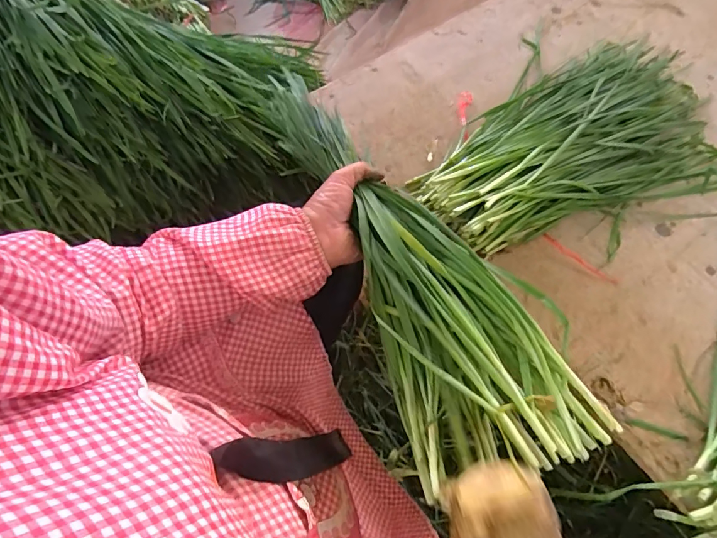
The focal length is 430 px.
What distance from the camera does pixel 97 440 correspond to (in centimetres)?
18.3

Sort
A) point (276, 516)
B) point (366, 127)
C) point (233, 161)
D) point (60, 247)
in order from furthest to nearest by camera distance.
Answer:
point (233, 161)
point (366, 127)
point (60, 247)
point (276, 516)

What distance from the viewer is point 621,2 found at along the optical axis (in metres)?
0.69

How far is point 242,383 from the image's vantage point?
1.325 feet

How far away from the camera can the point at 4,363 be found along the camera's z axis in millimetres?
164

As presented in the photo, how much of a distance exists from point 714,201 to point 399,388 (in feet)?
1.52

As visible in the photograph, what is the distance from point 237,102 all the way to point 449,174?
40.9 centimetres

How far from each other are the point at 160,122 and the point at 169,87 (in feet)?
0.19

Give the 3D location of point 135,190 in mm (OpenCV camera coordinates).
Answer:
(-323, -114, 609)

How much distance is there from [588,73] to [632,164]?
0.438 feet

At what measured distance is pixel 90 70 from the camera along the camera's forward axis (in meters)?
0.52

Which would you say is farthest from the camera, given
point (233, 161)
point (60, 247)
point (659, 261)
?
point (233, 161)

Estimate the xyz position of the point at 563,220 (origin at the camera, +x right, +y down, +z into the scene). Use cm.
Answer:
(23.7, -5.6, 51.6)

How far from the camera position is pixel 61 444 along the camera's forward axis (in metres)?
0.17

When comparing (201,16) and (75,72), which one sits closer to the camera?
(75,72)

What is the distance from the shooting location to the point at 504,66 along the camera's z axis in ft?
2.08

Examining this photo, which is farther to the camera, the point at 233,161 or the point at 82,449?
the point at 233,161

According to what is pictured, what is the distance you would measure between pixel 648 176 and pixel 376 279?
0.39 meters

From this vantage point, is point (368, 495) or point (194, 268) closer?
point (194, 268)

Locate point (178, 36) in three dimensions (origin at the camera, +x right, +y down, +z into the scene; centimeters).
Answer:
(-31.4, -40.4, 73.8)

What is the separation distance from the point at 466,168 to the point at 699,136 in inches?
13.32

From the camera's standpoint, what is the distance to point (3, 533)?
133mm

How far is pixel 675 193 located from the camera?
0.54 m
